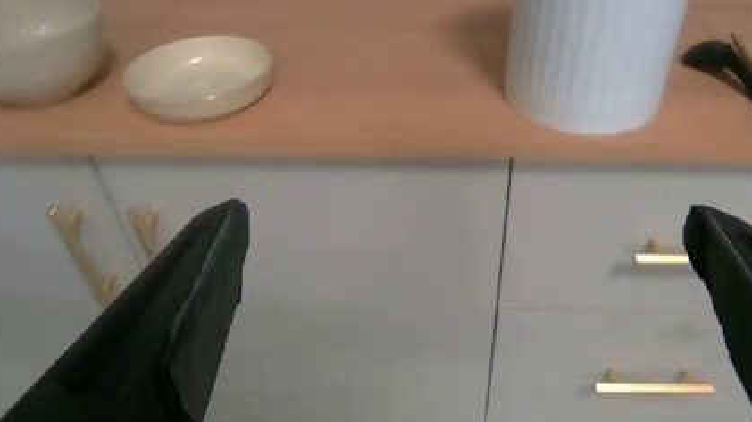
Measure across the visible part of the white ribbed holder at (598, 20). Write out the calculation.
Actual span ≈ 12.8 cm
Endpoints: (513, 12), (680, 28)
Span in pixels = √((680 - 513)² + (28 - 12)²) = 168 px
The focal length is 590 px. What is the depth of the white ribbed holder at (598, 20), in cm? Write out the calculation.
Depth = focal length × actual span / span in pixels = 590 × 12.8 / 168 = 45.0 cm
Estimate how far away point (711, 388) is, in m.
0.702
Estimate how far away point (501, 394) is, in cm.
75.8
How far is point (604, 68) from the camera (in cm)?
43.9
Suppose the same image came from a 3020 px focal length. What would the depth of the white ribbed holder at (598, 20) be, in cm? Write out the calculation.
Depth = focal length × actual span / span in pixels = 3020 × 12.8 / 168 = 230.1 cm
